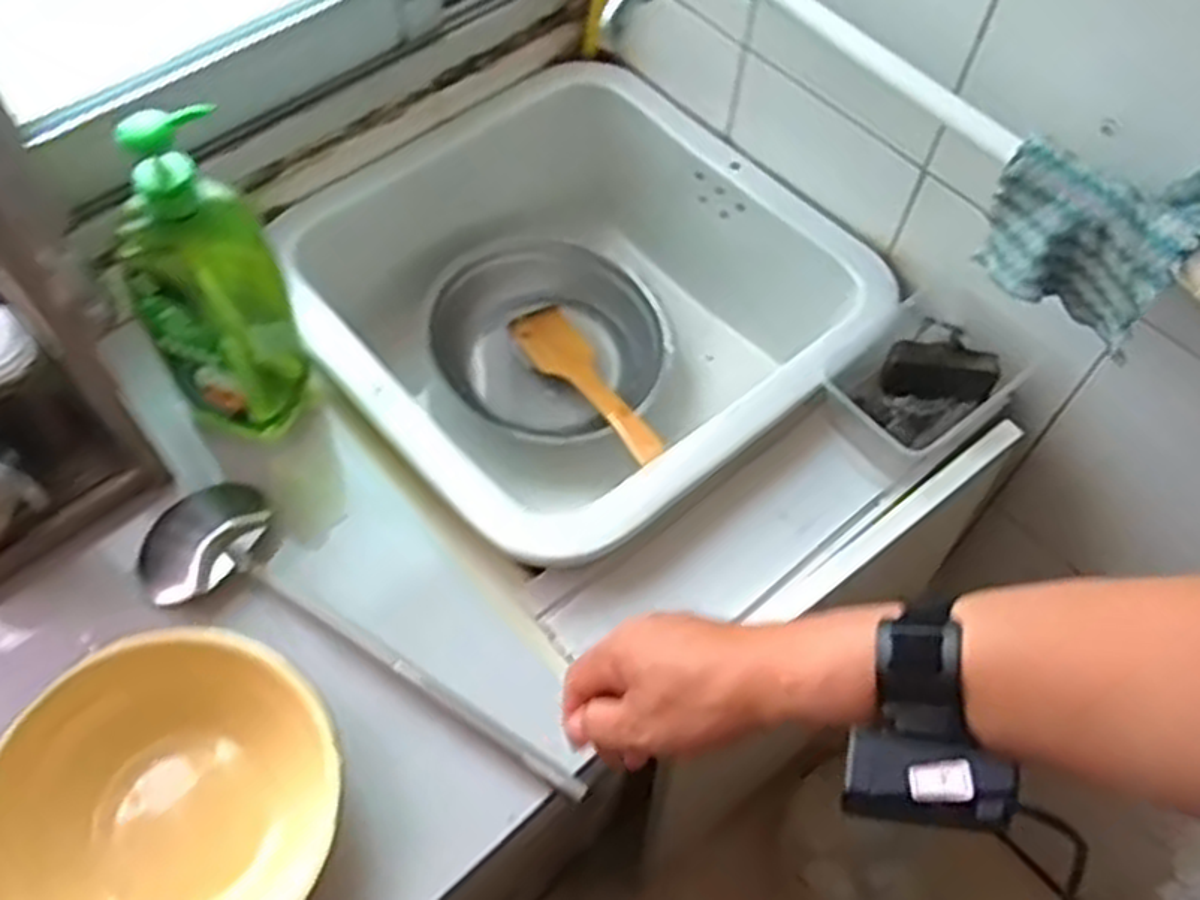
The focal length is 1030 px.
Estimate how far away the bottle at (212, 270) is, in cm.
74.7
